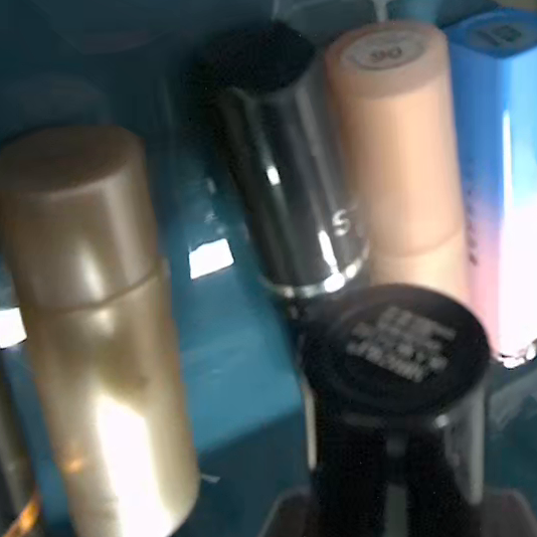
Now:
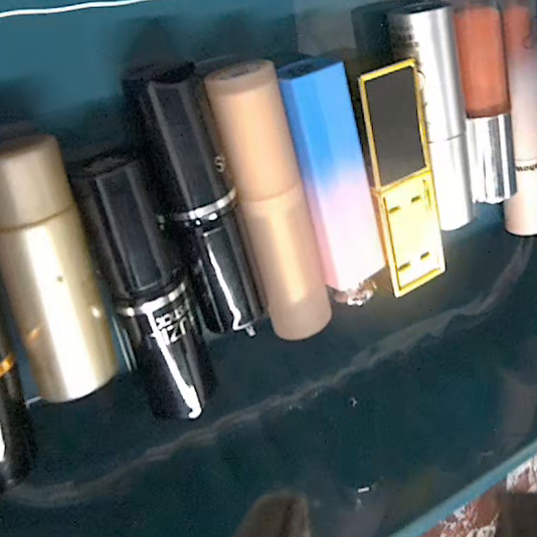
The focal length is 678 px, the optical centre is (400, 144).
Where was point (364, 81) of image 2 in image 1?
out of view
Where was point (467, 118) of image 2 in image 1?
out of view
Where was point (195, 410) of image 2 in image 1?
hidden
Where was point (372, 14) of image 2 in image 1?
out of view
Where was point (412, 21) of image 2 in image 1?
out of view
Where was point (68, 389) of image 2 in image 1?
out of view
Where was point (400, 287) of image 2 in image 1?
out of view
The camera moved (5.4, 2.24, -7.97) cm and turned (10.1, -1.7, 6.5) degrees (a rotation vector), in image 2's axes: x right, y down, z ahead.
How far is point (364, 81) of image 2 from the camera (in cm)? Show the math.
In image 1: out of view, so can't triangulate
Depth by eye ≈ 21.2 cm
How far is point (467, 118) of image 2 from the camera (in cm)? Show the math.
In image 1: out of view, so can't triangulate
Depth by eye ≈ 24.5 cm
